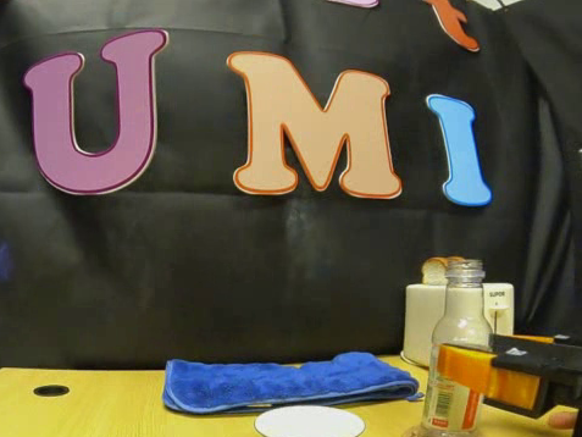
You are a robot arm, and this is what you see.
**Compared with the surface at (421, 233), is the folded blue towel located at (287, 381) closer to the camera?
(1) No
(2) Yes**
(2)

**the camera and the surface at (264, 117) more than 30 cm apart?
(1) Yes
(2) No**
(1)

**Work out how far the surface at (129, 67) is from the camera's viewpoint.
(1) 52.9 cm
(2) 113.8 cm**
(1)

**I want to know how far the folded blue towel located at (287, 381) is from the surface at (242, 317).
(1) 43.8 cm
(2) 22.8 cm**
(2)

**How far away from the viewer does the surface at (232, 241) sit?
(1) 15.8 cm
(2) 31.9 cm
(3) 64.1 cm
(4) 129.0 cm**
(3)

**Which of the surface at (330, 436) and the surface at (242, 317) is at the greater distance from the camera?
(1) the surface at (330, 436)
(2) the surface at (242, 317)**
(2)

**How far away does the surface at (0, 161) sit from the point where this was shot?
(1) 28.9 cm
(2) 101.2 cm
(3) 54.1 cm**
(3)

